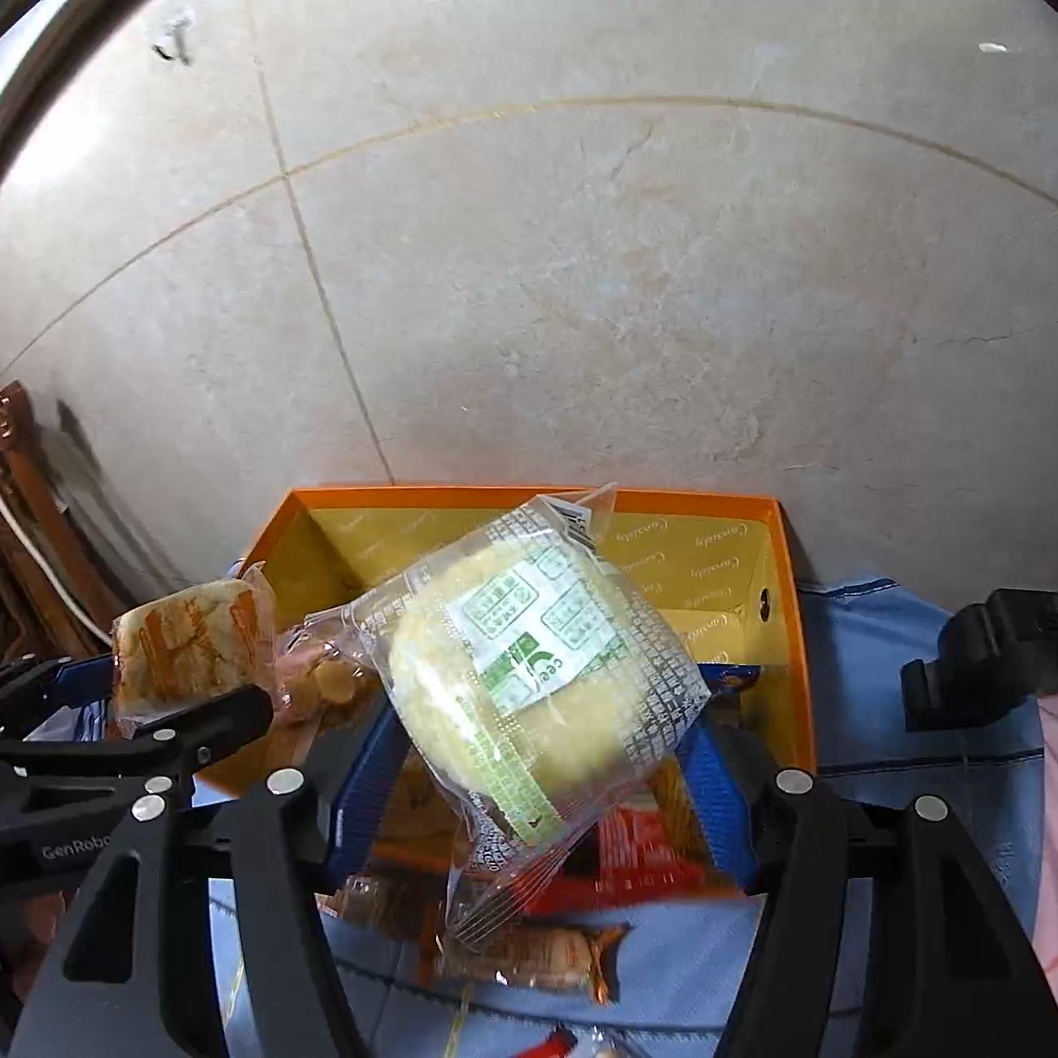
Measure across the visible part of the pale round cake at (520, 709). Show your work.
True size: about 5.7 cm
Edge pixels: (423, 760), (674, 631)
Apparent size = sqrt((674 - 423)^2 + (760 - 631)^2) = 282 px
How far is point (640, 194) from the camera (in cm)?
16.7
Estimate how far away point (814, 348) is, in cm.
19.9
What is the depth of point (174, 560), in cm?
52.8
